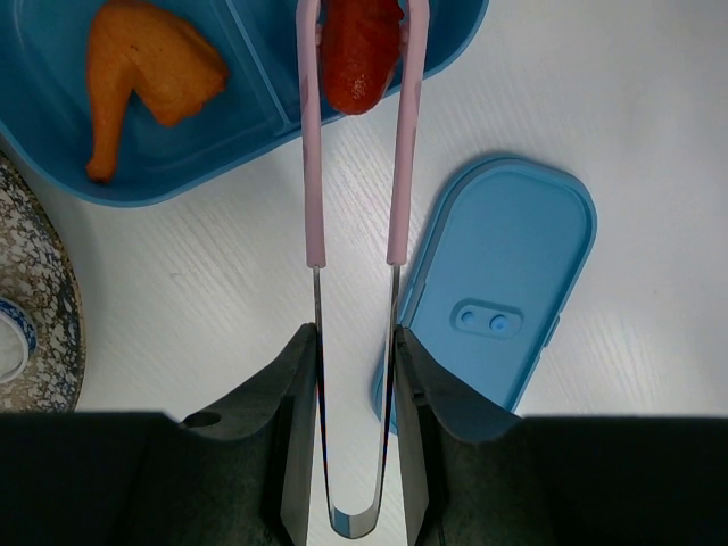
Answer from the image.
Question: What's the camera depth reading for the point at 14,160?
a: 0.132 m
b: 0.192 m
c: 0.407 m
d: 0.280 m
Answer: b

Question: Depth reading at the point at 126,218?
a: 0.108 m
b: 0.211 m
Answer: b

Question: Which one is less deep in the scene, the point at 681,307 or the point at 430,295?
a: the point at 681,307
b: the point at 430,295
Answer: b

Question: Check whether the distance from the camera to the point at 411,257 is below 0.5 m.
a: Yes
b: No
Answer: a

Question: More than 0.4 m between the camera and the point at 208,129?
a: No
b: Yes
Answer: a

